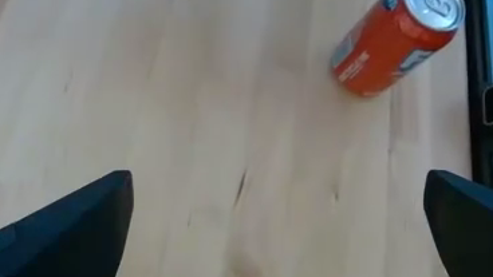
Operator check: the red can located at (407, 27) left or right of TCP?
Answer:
The side of the gripper that the red can located at (407, 27) is on is the right.
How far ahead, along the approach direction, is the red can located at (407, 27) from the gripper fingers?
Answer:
The red can located at (407, 27) lies ahead of the gripper tips, along the gripper axis, by 241mm.
